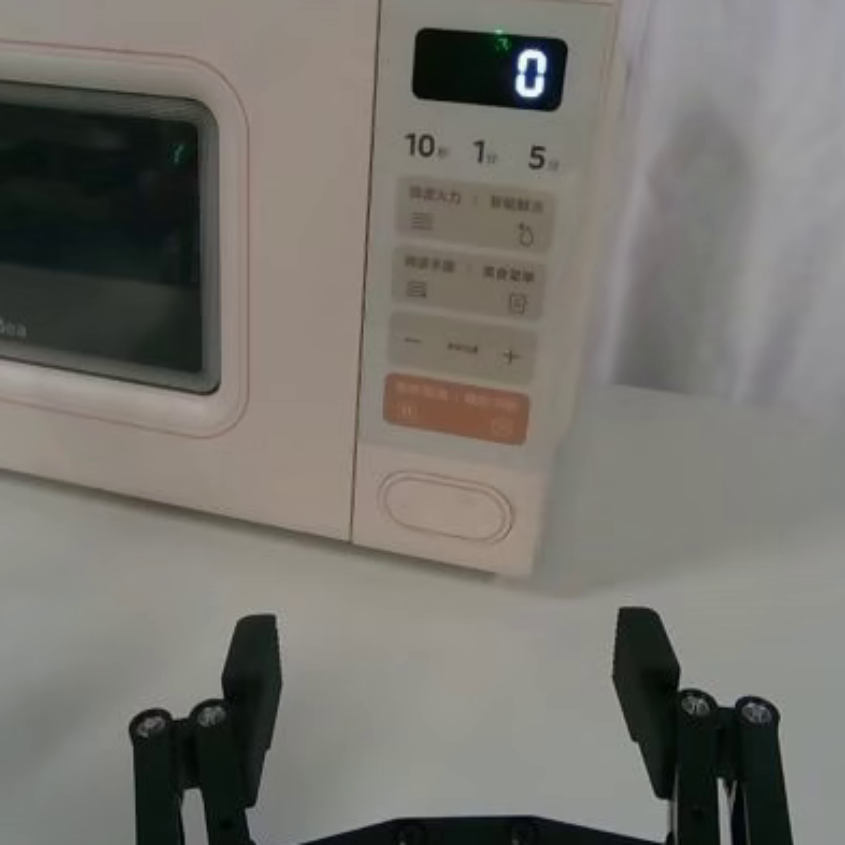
**Question:** How long is the wide oval button from one end to the other?
**Answer:** Approximately 5.8 centimetres.

**Question:** How far does the wide oval button lie from the point of view of this shot?
**Answer:** Approximately 36.0 centimetres.

